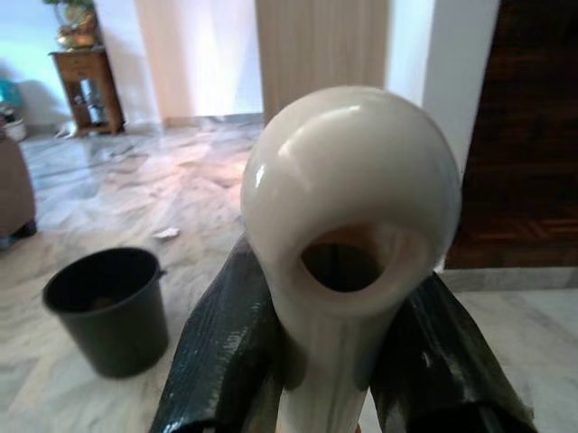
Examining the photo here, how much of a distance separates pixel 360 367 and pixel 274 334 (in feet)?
0.063

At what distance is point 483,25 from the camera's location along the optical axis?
0.842 m

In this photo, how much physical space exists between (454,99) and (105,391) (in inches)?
45.45

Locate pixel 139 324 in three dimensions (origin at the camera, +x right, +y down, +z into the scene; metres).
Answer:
(-0.371, 0.271, 0.904)

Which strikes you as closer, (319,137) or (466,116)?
(319,137)

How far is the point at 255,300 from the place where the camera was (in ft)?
0.212

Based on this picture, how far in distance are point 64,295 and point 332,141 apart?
1.094m

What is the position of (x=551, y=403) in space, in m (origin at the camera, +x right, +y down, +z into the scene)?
(0.603, 0.436, 0.844)

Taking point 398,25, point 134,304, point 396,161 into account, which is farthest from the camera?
point 398,25

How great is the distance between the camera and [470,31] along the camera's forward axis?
0.847 meters

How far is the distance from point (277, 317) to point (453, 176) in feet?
0.151

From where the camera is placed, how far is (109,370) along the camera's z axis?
0.948 m

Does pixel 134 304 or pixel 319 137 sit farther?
pixel 134 304

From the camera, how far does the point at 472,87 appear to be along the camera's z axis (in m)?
0.895

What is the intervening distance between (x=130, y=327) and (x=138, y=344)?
2.60 inches

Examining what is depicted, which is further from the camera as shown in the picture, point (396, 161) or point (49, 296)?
point (49, 296)

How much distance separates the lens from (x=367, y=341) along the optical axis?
0.064 meters

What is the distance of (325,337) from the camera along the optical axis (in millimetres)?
62

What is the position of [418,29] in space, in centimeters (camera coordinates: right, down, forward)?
(33.3, -48.1, 94.7)

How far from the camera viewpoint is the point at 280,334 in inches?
2.57

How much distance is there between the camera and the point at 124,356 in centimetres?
92.4

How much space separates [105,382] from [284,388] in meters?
1.089

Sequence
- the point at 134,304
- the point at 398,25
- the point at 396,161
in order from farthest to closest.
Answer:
the point at 398,25
the point at 134,304
the point at 396,161
